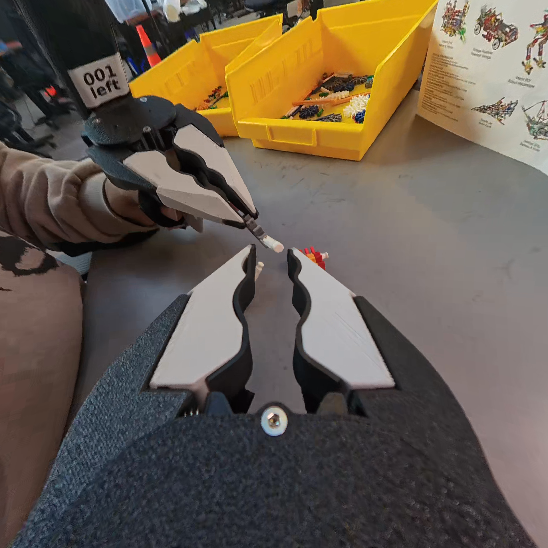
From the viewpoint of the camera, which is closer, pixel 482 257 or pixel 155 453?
pixel 155 453

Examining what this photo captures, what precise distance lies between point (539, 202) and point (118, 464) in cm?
35.0

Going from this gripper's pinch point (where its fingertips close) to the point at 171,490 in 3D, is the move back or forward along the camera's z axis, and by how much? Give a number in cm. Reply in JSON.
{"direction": "back", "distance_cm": 11.1}

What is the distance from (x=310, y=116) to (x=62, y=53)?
0.356 meters

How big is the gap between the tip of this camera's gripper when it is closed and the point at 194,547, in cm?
13.0

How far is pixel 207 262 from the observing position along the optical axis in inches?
10.80

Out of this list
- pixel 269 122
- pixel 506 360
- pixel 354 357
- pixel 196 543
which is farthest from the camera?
pixel 269 122

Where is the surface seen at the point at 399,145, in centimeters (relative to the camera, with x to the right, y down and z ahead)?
(17.3, -17.8, 31.8)

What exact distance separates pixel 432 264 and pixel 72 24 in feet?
1.025

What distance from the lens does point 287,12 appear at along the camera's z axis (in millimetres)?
3446

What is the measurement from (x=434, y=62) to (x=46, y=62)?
5.079 m

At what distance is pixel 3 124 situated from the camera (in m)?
2.502

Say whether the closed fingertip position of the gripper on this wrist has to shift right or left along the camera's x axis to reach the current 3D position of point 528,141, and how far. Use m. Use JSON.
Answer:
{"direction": "right", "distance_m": 0.266}

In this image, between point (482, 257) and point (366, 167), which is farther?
point (366, 167)

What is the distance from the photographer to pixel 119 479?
0.043 meters

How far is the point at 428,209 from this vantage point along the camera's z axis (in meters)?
0.244

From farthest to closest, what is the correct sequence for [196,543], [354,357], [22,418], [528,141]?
[528,141], [22,418], [354,357], [196,543]

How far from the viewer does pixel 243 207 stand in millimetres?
166

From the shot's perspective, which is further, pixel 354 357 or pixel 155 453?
pixel 354 357

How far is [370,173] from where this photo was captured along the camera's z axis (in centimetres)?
29.8

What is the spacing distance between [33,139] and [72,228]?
4.288m

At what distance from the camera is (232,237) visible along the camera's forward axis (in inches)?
11.31

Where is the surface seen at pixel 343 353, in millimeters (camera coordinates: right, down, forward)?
(22, 25, 72)

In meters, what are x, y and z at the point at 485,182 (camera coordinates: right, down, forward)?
(0.228, -0.098, 0.248)

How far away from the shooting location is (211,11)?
72.57 inches

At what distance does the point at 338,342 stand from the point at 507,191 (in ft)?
0.951

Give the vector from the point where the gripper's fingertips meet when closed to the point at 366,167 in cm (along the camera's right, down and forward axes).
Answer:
(12.4, -12.8, 15.5)
